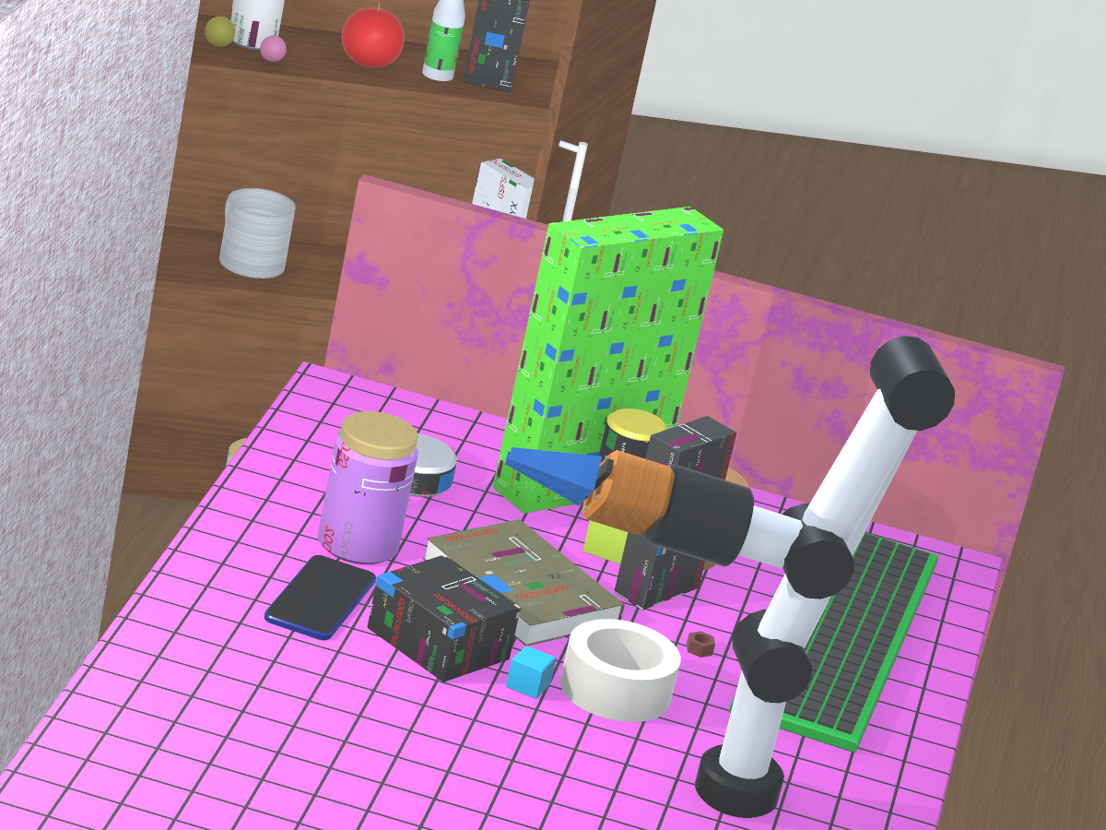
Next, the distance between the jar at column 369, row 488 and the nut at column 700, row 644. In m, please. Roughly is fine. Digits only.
0.4
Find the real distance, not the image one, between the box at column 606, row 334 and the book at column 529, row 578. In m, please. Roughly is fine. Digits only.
0.3
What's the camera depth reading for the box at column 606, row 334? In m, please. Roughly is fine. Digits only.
3.7
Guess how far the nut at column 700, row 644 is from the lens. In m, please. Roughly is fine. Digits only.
3.5
